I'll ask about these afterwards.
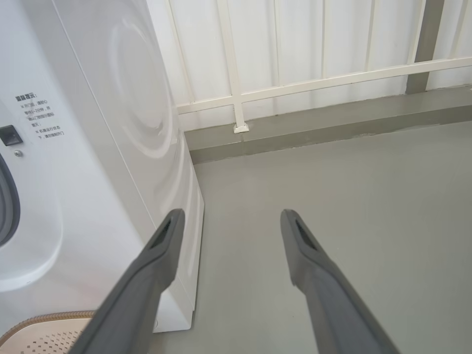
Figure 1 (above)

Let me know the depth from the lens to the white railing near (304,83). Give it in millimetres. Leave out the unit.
1179
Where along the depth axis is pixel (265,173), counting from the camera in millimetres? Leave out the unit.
1012
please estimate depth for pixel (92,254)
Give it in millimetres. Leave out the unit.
343
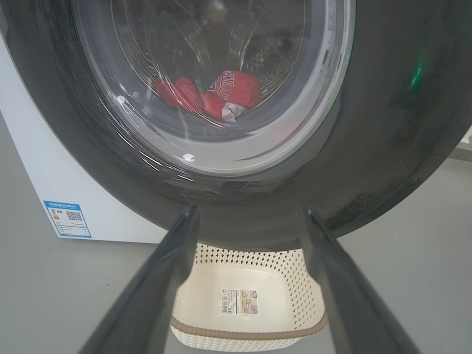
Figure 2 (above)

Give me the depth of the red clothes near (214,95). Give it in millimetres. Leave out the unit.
454
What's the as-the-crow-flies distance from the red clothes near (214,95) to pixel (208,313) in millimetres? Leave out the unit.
438
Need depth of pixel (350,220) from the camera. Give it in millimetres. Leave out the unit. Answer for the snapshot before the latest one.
713
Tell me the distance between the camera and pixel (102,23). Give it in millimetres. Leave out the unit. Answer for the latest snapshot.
333
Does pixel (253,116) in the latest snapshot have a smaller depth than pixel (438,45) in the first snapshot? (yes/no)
yes
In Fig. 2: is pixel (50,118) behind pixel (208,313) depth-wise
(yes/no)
no
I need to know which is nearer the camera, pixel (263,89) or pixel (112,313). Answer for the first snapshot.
pixel (112,313)
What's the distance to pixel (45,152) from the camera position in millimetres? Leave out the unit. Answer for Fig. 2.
414
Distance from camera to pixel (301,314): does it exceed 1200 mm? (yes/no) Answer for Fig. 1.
no
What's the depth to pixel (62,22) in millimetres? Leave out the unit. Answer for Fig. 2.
300
